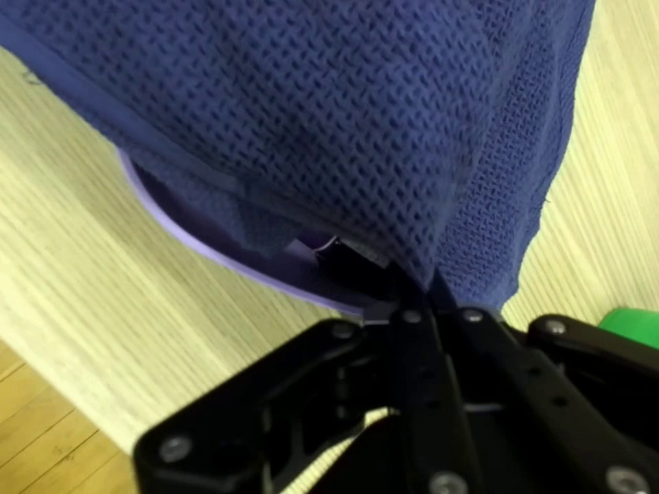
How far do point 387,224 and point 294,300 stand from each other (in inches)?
4.44

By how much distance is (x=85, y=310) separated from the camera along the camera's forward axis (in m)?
0.198

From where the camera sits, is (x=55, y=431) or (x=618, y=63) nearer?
(x=618, y=63)

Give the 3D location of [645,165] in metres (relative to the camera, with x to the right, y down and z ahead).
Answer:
(0.211, -0.055, 0.337)

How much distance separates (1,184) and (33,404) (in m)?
0.771

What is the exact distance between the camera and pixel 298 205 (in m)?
0.139

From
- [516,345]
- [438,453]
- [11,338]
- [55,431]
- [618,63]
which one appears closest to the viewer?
[438,453]

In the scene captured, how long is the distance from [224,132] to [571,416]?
0.329ft

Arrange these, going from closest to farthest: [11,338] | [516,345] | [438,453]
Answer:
[438,453] < [516,345] < [11,338]

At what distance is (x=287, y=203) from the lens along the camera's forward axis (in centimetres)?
14.0

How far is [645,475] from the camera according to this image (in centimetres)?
7.1

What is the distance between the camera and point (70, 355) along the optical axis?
0.198 m

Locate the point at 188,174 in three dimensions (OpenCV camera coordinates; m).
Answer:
(-0.040, -0.021, 0.141)

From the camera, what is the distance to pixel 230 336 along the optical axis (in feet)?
0.740

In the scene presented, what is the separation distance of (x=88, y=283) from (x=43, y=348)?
3.0 centimetres

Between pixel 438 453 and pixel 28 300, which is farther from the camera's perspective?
pixel 28 300

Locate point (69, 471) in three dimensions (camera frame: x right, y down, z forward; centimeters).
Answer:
(-43.7, 37.6, 84.1)

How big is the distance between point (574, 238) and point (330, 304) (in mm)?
187

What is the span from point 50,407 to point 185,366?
74.5 centimetres

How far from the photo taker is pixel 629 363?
108mm

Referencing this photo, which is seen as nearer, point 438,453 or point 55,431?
point 438,453

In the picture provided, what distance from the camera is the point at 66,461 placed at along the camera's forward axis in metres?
0.837

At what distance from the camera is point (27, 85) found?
18.0 cm
